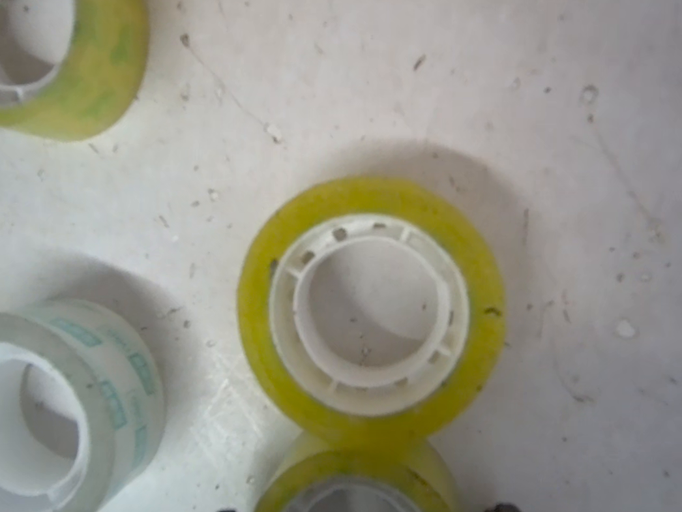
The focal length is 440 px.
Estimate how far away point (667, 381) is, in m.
0.092
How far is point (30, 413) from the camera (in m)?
0.107
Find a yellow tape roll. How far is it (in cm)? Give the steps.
Location: (379, 406)
Opposite edges: (285, 204), (455, 416)
Apparent span = √((455 - 285)² + (416 - 204)²) = 272 px
True span ≈ 4.9 cm
Distance from the camera = focal length · true span / apparent span = 440 · 4.9 / 272 = 7.9 cm
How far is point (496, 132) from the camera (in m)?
0.091
